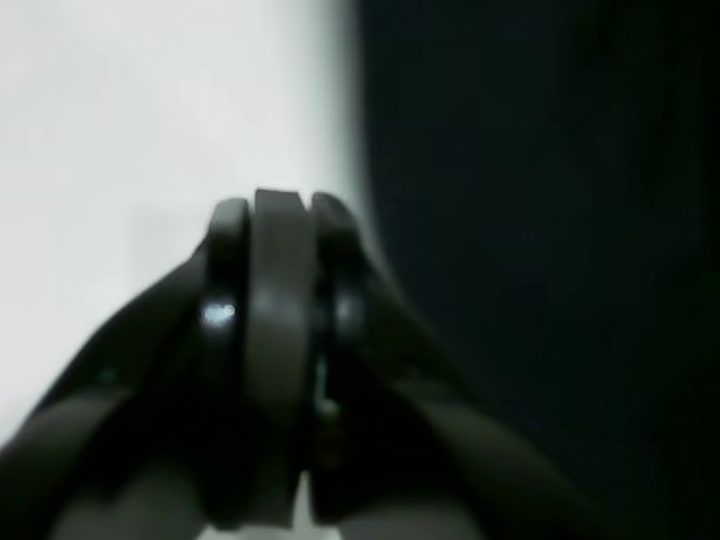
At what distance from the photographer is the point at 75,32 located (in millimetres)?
271

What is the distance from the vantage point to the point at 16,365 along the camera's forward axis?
24.8cm

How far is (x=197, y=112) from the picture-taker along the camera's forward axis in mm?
265

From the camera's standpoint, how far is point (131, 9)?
0.895ft

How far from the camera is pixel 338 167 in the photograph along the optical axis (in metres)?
0.25

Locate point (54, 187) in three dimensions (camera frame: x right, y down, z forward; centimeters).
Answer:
(-10.8, -2.9, 26.0)

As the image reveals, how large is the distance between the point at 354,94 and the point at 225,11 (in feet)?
0.20

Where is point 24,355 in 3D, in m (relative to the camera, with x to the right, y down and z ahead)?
(-0.115, 0.029, 0.249)

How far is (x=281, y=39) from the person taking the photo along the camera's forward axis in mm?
268

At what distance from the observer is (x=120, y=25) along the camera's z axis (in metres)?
0.27

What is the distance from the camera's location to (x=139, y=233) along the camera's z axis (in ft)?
0.84

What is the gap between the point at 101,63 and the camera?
269 millimetres

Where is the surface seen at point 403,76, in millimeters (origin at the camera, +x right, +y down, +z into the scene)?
(13, -64, 255)
